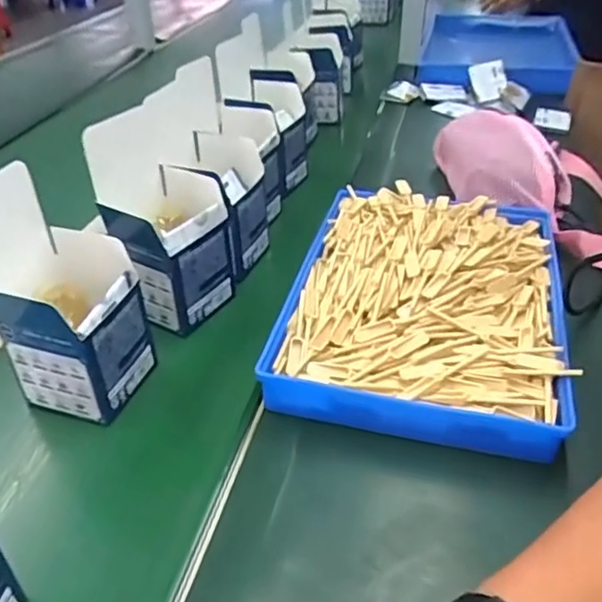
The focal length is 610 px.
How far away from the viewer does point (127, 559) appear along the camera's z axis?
57.8 centimetres

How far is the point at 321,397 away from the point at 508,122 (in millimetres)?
500

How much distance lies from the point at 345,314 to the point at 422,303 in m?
0.068

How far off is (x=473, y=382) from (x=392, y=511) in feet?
0.383

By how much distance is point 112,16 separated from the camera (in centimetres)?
146.2

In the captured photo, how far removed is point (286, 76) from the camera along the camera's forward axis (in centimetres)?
82.3

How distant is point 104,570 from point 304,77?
2.416 feet

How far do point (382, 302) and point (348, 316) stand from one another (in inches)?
1.38

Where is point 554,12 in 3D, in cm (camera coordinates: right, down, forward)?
(54.2, -61.6, 130.2)

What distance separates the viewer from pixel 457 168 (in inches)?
31.77

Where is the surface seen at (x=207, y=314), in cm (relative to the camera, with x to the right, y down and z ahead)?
(-9.0, 1.3, 58.9)

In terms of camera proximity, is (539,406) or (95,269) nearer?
(539,406)

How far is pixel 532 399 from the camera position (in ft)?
1.475

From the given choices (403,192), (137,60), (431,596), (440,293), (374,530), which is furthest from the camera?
(137,60)

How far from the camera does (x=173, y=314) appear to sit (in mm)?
562

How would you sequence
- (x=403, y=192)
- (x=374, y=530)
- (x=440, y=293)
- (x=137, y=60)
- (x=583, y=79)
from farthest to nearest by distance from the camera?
(x=137, y=60) > (x=583, y=79) > (x=403, y=192) > (x=440, y=293) > (x=374, y=530)

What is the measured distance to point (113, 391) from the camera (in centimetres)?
48.5

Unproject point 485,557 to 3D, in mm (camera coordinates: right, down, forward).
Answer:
(118, 165, 390)

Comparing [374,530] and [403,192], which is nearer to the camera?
[374,530]

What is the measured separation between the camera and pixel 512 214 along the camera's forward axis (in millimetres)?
650

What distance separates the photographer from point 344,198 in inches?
26.55

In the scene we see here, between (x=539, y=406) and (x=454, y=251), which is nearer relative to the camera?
(x=539, y=406)

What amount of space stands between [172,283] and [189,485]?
0.223 m
